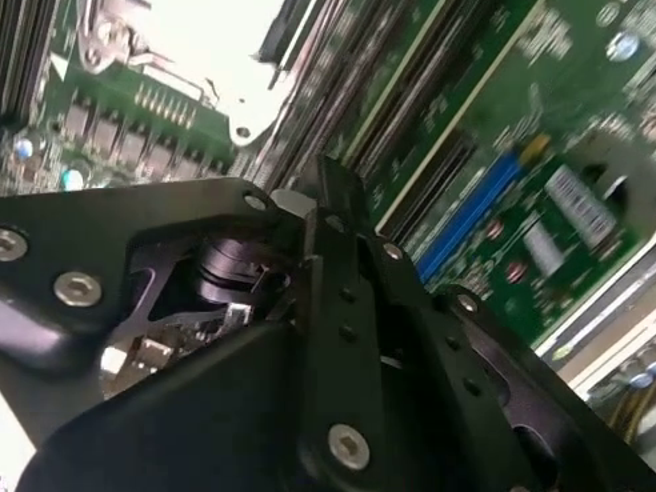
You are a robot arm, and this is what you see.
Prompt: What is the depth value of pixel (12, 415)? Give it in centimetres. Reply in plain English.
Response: Looking through the camera, pixel (12, 415) is about 6.4 cm away.

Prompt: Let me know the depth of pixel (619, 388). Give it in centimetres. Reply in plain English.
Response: Pixel (619, 388) appears at a camera distance of 24.6 cm.

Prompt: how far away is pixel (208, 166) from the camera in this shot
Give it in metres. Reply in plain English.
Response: The camera sees pixel (208, 166) at a depth of 0.191 m.

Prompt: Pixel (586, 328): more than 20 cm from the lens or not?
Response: no

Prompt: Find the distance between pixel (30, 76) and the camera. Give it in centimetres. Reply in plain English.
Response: Pixel (30, 76) has a depth from the camera of 17.2 cm.

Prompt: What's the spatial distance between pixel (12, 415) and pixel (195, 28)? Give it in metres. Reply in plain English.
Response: The vector from pixel (12, 415) to pixel (195, 28) has a length of 0.129 m.

